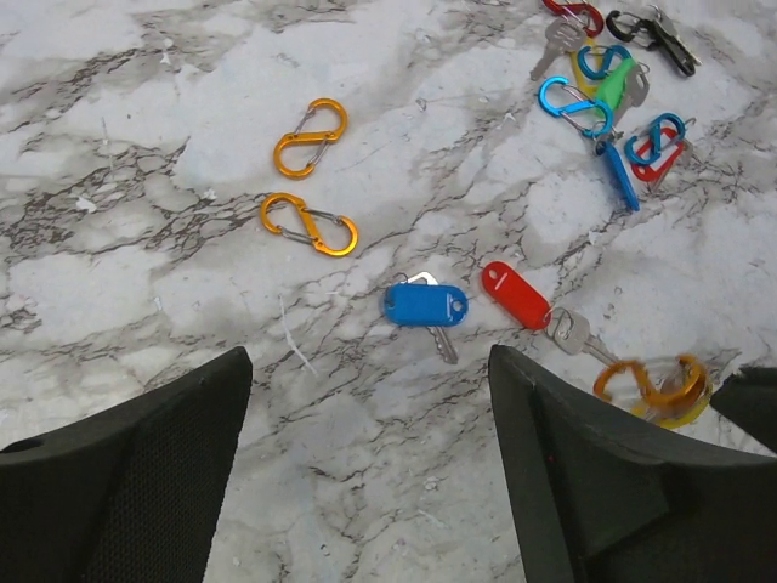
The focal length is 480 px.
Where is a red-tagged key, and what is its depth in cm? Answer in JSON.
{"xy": [505, 286], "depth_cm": 27.0}
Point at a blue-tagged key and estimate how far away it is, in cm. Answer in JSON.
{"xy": [410, 304], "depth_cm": 25.0}
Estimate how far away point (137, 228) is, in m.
0.226
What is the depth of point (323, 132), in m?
0.253
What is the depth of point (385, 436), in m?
0.242
